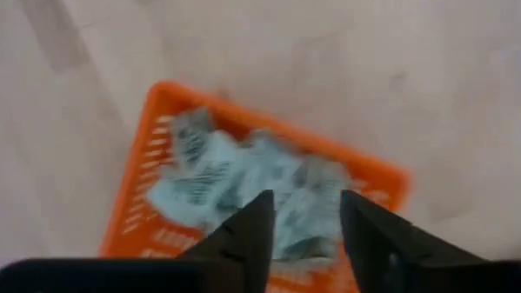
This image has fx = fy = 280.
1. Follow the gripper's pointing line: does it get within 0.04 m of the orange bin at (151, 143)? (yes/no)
No
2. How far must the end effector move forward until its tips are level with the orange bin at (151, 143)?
Around 0.060 m
